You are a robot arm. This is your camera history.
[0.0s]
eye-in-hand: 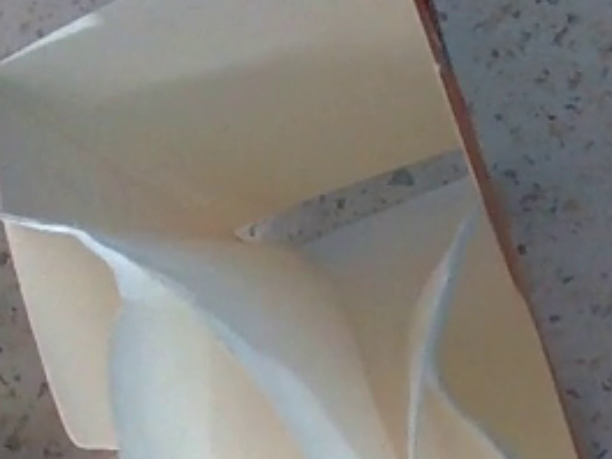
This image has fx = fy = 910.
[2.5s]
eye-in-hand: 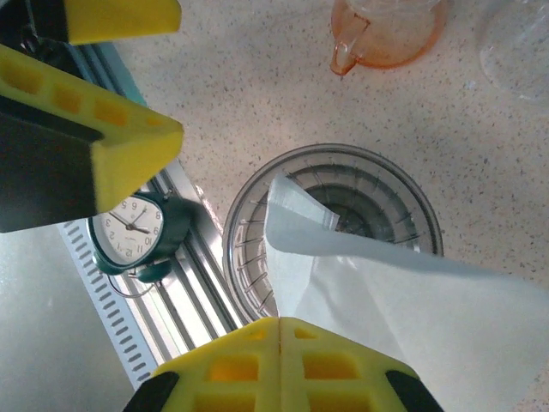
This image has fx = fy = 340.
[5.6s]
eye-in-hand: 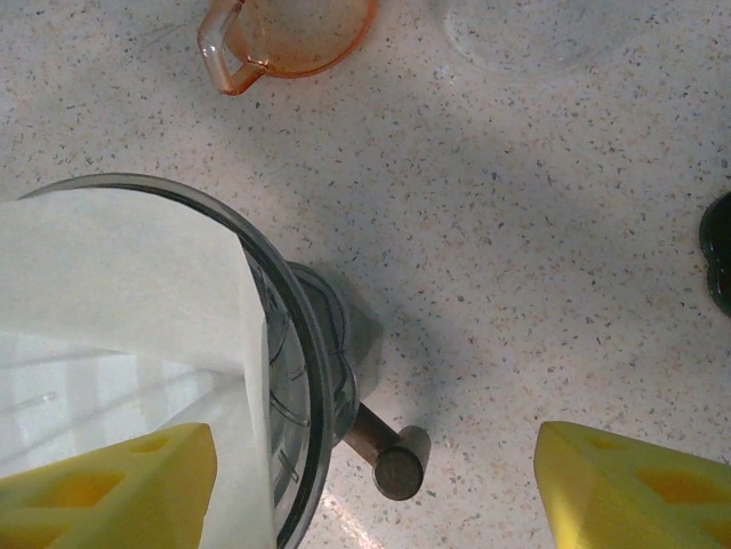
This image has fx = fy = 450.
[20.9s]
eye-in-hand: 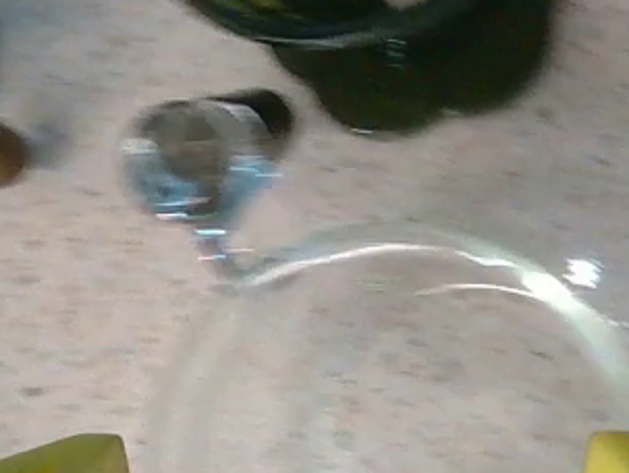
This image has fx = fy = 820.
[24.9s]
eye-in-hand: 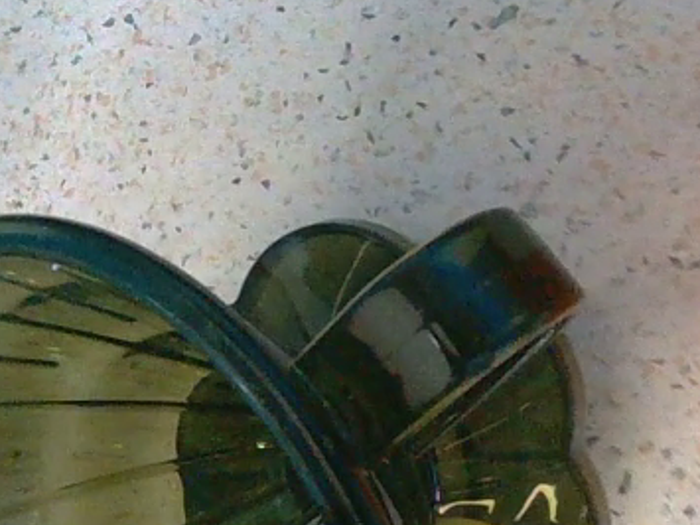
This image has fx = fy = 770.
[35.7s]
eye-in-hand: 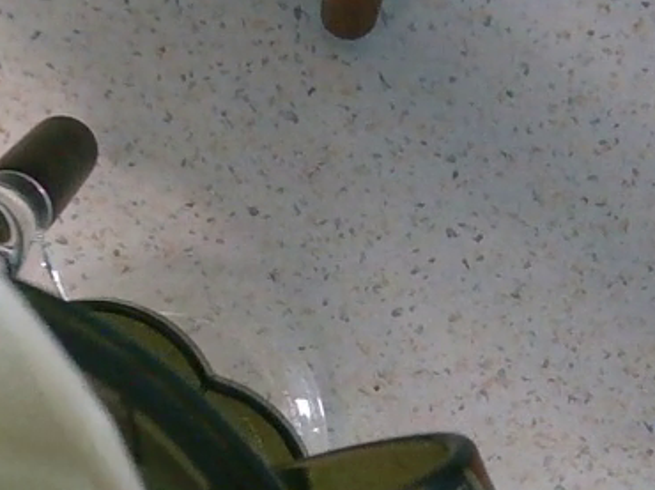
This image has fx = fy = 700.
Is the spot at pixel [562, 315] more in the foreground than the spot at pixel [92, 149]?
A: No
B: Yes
A: No
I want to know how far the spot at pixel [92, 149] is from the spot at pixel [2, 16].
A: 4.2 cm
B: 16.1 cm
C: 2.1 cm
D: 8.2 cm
D: 8.2 cm
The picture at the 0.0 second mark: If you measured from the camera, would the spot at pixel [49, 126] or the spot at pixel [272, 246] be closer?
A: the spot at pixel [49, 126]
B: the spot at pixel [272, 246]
A: the spot at pixel [49, 126]
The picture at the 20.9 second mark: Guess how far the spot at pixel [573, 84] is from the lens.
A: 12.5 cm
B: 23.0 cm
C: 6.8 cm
B: 23.0 cm
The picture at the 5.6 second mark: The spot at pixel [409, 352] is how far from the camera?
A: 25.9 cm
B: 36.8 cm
A: 25.9 cm
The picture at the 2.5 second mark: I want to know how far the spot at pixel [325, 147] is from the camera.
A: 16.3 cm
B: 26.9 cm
A: 16.3 cm
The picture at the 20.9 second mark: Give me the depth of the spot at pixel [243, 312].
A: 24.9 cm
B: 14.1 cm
A: 24.9 cm
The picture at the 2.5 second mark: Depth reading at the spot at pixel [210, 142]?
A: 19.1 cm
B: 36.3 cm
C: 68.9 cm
B: 36.3 cm
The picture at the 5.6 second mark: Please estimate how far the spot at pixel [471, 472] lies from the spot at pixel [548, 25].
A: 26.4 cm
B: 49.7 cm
A: 26.4 cm
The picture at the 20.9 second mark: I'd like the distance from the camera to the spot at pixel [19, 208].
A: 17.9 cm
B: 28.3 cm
B: 28.3 cm
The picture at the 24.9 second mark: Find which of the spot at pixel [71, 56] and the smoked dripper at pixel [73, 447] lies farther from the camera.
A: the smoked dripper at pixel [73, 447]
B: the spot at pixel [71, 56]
B: the spot at pixel [71, 56]
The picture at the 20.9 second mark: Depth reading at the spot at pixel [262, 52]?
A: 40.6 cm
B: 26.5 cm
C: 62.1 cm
B: 26.5 cm
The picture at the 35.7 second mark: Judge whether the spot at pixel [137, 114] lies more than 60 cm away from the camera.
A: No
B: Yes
A: No
